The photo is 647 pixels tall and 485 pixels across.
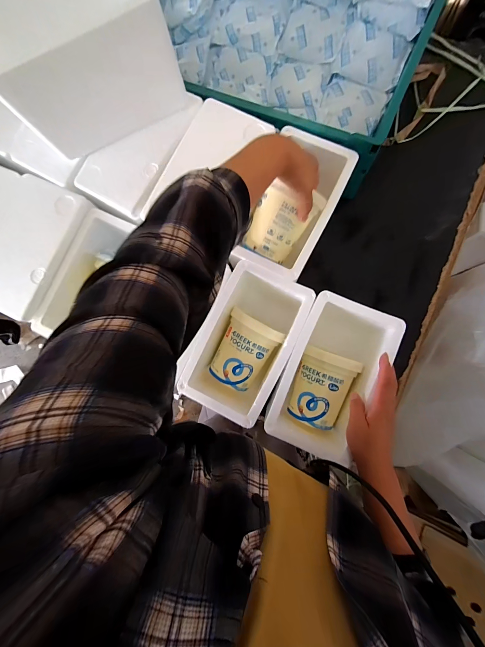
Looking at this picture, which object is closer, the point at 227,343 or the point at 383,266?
the point at 227,343

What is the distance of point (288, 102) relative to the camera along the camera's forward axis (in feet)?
1.910

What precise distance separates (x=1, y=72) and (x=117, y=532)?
53.9 cm

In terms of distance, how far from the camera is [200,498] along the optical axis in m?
0.208

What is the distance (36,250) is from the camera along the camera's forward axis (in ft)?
1.613

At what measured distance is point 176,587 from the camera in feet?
0.472

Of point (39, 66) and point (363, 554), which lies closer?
point (363, 554)

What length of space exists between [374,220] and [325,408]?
0.432 m

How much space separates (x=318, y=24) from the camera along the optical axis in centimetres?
54.7

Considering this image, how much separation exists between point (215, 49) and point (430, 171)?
1.816 feet

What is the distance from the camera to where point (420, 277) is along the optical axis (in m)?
0.592

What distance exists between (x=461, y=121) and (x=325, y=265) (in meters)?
0.435

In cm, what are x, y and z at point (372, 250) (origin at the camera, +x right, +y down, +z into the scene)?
(29.2, -16.3, 60.4)

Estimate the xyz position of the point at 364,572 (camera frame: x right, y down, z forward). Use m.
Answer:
(0.107, 0.217, 0.236)

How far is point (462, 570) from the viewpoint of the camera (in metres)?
0.982

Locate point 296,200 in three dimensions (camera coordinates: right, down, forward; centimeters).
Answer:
(8.7, -20.0, 44.2)

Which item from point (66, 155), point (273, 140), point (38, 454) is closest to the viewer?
point (38, 454)

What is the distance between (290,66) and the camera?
58.1 cm

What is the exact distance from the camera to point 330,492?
304mm

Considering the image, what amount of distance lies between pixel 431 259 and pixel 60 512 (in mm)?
713

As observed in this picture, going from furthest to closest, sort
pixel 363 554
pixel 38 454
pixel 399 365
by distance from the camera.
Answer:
pixel 399 365
pixel 363 554
pixel 38 454

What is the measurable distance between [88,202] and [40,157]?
0.461ft

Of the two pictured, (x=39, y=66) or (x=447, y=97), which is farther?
(x=447, y=97)
